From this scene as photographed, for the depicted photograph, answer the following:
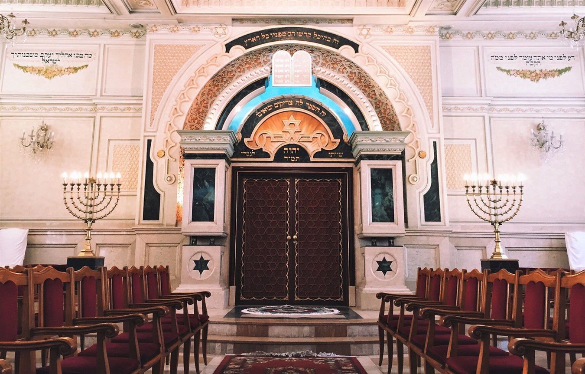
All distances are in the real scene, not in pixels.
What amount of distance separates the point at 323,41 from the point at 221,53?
5.69ft

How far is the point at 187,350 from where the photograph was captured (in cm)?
369

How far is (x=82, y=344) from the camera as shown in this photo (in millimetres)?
3355

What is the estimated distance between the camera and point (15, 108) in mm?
7371

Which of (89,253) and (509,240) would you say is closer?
(89,253)

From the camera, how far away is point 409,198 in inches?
273

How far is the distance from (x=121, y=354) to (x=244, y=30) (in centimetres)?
607

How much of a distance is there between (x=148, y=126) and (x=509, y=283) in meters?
5.83

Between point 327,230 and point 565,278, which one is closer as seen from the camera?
point 565,278

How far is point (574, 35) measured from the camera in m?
6.21

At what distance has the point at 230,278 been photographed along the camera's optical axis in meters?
7.07

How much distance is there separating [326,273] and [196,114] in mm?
3346

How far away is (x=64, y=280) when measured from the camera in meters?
2.69

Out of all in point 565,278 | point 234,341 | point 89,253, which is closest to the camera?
point 565,278

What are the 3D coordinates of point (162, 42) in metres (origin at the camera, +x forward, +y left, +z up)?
(7.38, 2.17, 2.40)

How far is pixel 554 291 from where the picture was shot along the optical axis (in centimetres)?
244

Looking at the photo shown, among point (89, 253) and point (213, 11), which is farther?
point (213, 11)

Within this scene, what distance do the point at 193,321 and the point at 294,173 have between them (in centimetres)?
387

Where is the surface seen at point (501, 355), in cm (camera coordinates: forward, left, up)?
(253, -119, -96)

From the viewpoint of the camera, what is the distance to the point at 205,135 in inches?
257

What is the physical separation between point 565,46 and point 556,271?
22.6 feet

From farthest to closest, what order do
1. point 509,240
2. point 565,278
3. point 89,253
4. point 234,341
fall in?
point 509,240, point 89,253, point 234,341, point 565,278

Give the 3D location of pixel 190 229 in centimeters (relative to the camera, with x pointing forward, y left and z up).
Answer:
(625, 144, -60)
